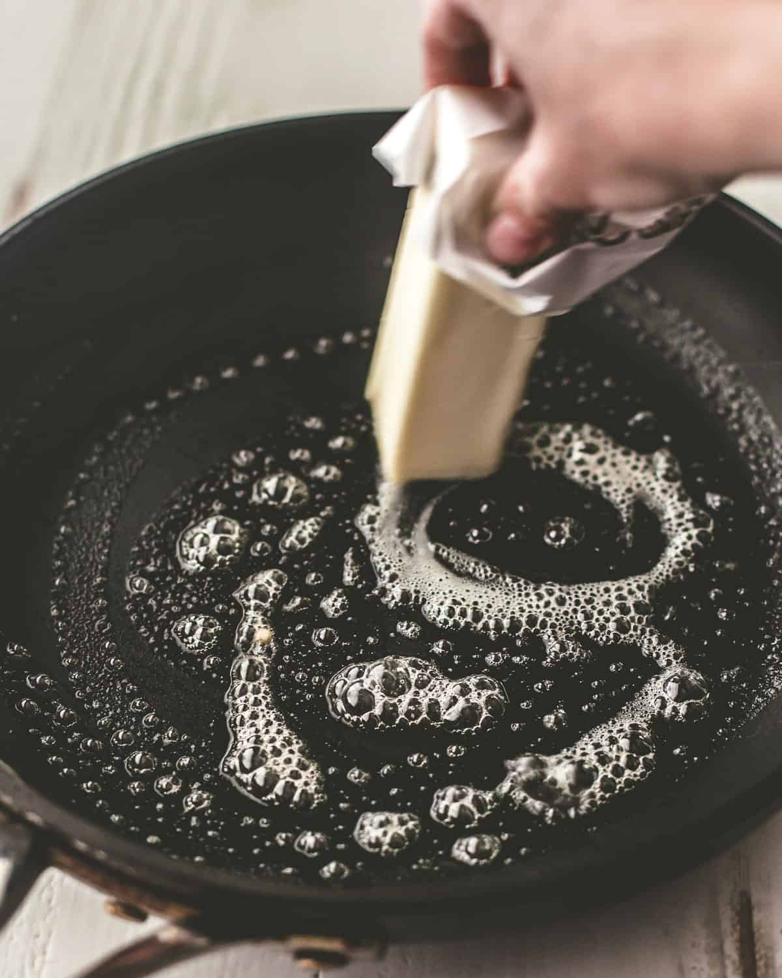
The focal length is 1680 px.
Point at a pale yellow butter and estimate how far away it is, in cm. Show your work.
Location: (443, 371)
Endpoints: (419, 189), (449, 476)
Apparent size = √((449 - 419)² + (476 - 189)²) = 289 px
Actual size ≈ 8.1 cm
Distance = focal length · actual size / apparent size = 1680 · 8.1 / 289 = 47.1 cm
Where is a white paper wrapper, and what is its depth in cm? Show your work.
Location: (470, 182)
Endpoints: (394, 126), (617, 276)
Apparent size = √((617 - 394)² + (276 - 126)²) = 269 px
Actual size ≈ 6.7 cm
Distance = focal length · actual size / apparent size = 1680 · 6.7 / 269 = 41.8 cm
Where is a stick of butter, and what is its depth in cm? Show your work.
Location: (469, 293)
Endpoints: (434, 475), (519, 91)
Apparent size = √((519 - 434)² + (475 - 91)²) = 393 px
Actual size ≈ 10.3 cm
Distance = focal length · actual size / apparent size = 1680 · 10.3 / 393 = 44.0 cm
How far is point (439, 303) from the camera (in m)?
0.445
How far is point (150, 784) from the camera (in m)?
0.432
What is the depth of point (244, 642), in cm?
45.6
